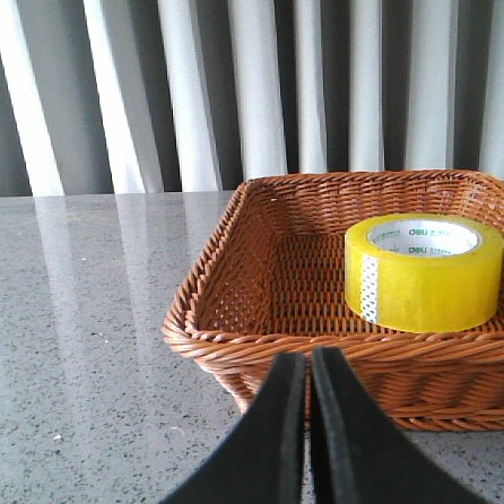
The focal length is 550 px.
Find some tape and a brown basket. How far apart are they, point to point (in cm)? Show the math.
Tape: at (422, 271), depth ~ 34.5 cm
Brown basket: at (261, 294), depth ~ 41.4 cm
Offset in the image plane ~ 10.9 cm
Depth offset = 41.4 - 34.5 = 6.9 cm
Distance = sqrt(offset in the image plane**2 + depth offset**2) = sqrt(10.9**2 + 6.9**2) = 12.9 cm
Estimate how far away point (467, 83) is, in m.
0.760
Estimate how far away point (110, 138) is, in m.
0.759
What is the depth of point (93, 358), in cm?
36.9
